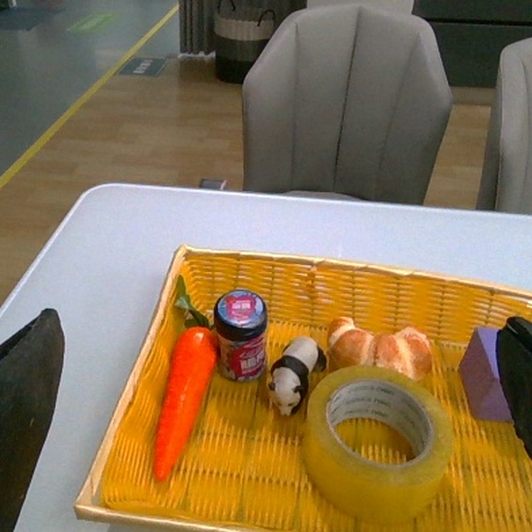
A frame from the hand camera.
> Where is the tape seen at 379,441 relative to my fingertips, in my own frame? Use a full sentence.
In the tool frame, the tape seen at 379,441 is offset from the fingertips by 124 mm right, 326 mm down and 225 mm forward.
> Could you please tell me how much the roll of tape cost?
Sorry, the photo can't show its price.
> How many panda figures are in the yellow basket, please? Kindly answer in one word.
One
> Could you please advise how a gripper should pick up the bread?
Gently, to avoid squashing it.
